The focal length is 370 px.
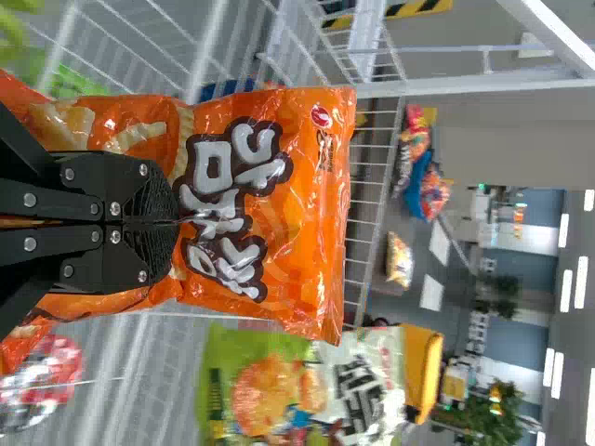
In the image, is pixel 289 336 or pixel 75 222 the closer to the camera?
pixel 75 222

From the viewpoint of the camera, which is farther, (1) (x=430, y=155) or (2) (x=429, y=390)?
(2) (x=429, y=390)

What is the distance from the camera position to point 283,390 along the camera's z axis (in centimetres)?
35.4

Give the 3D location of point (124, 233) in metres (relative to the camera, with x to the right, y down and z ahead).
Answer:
(-0.068, 0.005, 0.139)

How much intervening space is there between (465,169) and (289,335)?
1919mm

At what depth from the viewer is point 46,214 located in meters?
0.107

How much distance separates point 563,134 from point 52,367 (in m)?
1.847

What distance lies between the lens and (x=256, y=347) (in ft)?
1.199

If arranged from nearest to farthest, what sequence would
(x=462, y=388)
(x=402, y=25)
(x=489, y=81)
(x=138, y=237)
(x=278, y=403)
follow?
1. (x=138, y=237)
2. (x=278, y=403)
3. (x=489, y=81)
4. (x=402, y=25)
5. (x=462, y=388)

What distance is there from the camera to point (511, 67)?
1.558 meters

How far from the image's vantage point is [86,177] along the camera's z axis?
121 mm

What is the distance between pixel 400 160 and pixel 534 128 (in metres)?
0.674

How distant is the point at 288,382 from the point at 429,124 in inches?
57.98

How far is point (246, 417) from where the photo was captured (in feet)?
1.118

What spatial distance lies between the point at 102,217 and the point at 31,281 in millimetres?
31

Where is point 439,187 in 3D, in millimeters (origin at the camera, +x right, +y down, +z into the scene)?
(577, -141, 1535)

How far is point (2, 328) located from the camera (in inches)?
3.85

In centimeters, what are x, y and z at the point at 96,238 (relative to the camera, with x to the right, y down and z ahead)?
(-7.1, 0.6, 12.5)

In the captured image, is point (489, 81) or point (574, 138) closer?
point (489, 81)

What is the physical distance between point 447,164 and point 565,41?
1.767 meters

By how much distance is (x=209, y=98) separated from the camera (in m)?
0.470

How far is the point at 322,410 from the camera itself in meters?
0.361

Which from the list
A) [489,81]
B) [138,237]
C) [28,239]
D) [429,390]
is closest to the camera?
[28,239]
